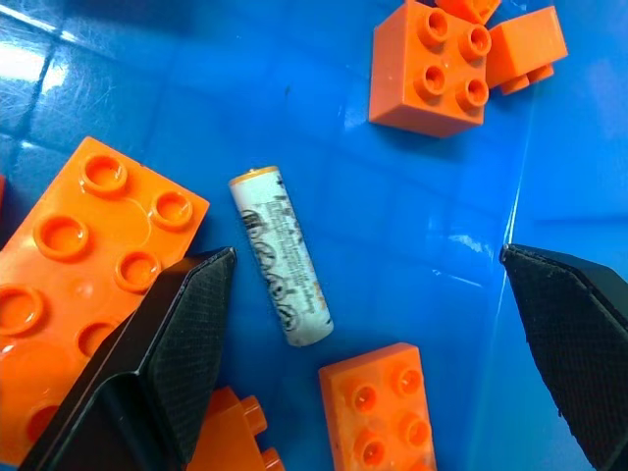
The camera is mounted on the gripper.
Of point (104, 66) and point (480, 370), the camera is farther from point (480, 370).
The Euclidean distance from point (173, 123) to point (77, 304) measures 53 millimetres.
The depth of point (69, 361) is 76 millimetres.
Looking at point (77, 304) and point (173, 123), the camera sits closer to point (77, 304).
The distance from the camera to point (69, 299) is 78 millimetres.
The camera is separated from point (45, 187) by 92 millimetres.
